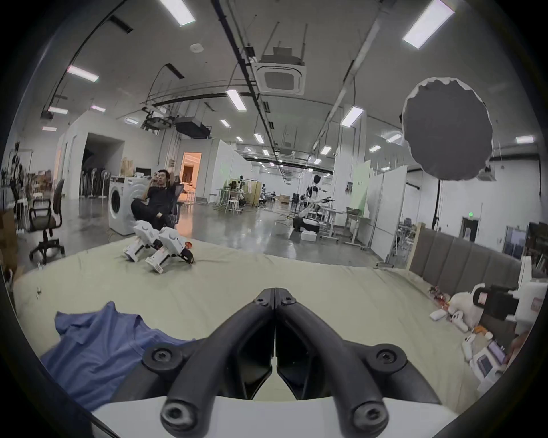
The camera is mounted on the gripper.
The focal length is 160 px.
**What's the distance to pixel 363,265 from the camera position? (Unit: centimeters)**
229 cm, roughly.

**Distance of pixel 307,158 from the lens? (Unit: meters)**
7.41 m from the camera.

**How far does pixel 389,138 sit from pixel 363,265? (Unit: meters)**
The distance is about 6.28 m.

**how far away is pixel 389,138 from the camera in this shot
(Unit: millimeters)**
5265 mm.

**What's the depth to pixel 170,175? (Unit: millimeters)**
Maybe 1917 mm.

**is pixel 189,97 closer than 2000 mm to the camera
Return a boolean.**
false

